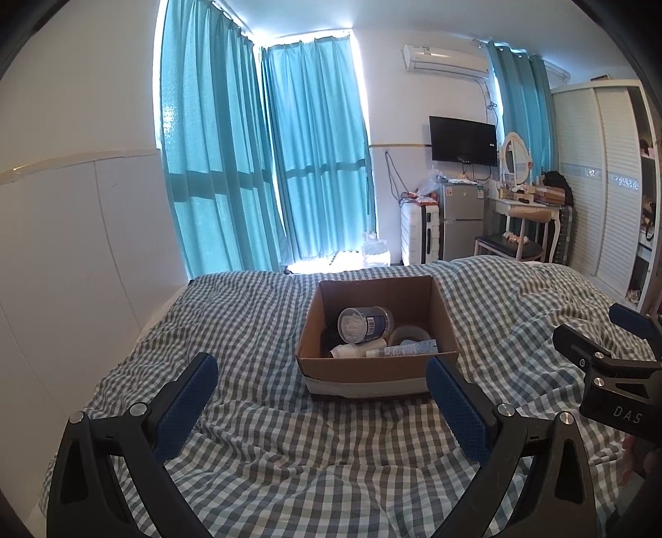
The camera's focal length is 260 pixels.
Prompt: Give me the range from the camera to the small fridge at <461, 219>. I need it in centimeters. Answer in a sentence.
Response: The small fridge at <461, 219> appears at a camera distance of 181.4 cm.

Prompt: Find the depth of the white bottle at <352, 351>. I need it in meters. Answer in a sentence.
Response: From where the picture was taken, the white bottle at <352, 351> is about 0.395 m away.

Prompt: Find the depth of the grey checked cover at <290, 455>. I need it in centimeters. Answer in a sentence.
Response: From where the picture was taken, the grey checked cover at <290, 455> is about 26.5 cm away.

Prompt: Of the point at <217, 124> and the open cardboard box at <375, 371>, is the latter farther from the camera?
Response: No

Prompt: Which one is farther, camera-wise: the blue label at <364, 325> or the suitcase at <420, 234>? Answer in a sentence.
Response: Out of the blue label at <364, 325> and the suitcase at <420, 234>, the one further from the camera is the suitcase.

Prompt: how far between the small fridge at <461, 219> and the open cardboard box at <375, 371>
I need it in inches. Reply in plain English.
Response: Straight-line distance, the small fridge at <461, 219> to the open cardboard box at <375, 371>: 77.4 in.

